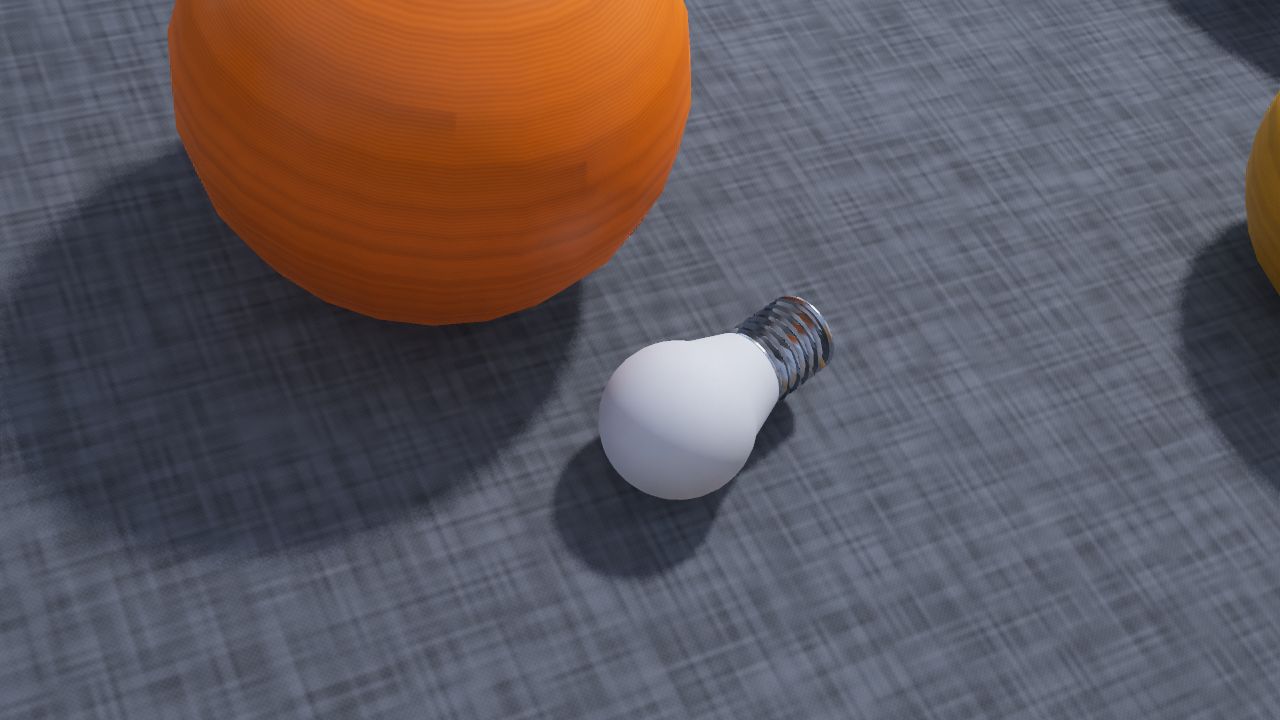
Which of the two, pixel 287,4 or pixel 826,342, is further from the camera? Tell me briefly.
My answer is pixel 826,342.
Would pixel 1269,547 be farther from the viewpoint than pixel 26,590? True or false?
true
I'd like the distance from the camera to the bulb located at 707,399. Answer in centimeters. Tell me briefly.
Close to 23.4 cm.
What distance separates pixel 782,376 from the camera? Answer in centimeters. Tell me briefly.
Roughly 25.1 cm from the viewpoint.
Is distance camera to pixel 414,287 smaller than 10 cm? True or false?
false
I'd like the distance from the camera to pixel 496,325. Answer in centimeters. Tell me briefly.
26.6 cm, roughly.
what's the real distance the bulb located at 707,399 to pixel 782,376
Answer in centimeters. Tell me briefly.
Straight line: 2.1 cm.
